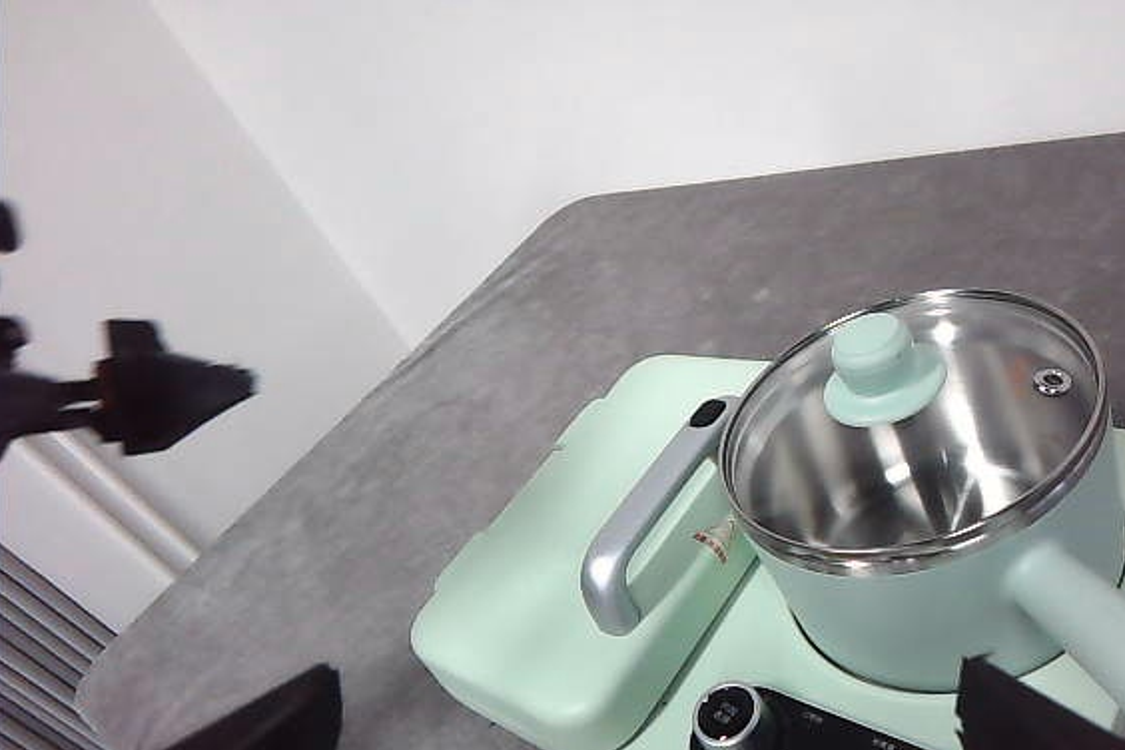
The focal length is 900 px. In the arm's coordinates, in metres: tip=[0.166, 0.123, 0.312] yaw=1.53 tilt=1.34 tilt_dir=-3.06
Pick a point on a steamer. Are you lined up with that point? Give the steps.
Steamer: pixel (932, 611)
Going straight down, the gripper lands: below the picture
Gap right in the picture ≈ 0.029 m
Gap up in the picture ≈ 0.161 m
Picture right, in the arm's axes = (cos(yaw), sin(yaw)) = (cos(1.53), sin(1.53)) = (0.041, 0.999)
Picture up, in the arm's axes = (-sin(yaw), cos(yaw)) = (-0.999, 0.041)
Move = gap right × picture right + gap up × picture up = 0.029 × (0.041, 0.999) + 0.161 × (-0.999, 0.041) = (-0.160, 0.036) m
New position = tip + move = (0.166, 0.123) + (-0.160, 0.036) = (0.006, 0.159) m
Distance to move = √((-0.160)² + 0.036²) = 0.164 m
Lined up (within 0.02 m)? 0.164 ≥ 0.02, so no
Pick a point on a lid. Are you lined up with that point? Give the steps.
Lid: pixel (912, 427)
Going straight down, the gripper lands: below the picture
Gap right in the picture ≈ 0.048 m
Gap up in the picture ≈ 0.220 m
Picture right, in the arm's axes = (cos(yaw), sin(yaw)) = (cos(1.53), sin(1.53)) = (0.041, 0.999)
Picture up, in the arm's axes = (-sin(yaw), cos(yaw)) = (-0.999, 0.041)
Move = gap right × picture right + gap up × picture up = 0.048 × (0.041, 0.999) + 0.220 × (-0.999, 0.041) = (-0.218, 0.057) m
New position = tip + move = (0.166, 0.123) + (-0.218, 0.057) = (-0.052, 0.180) m
Distance to move = √((-0.218)² + 0.057²) = 0.225 m
Lined up (within 0.02 m)? 0.225 ≥ 0.02, so no
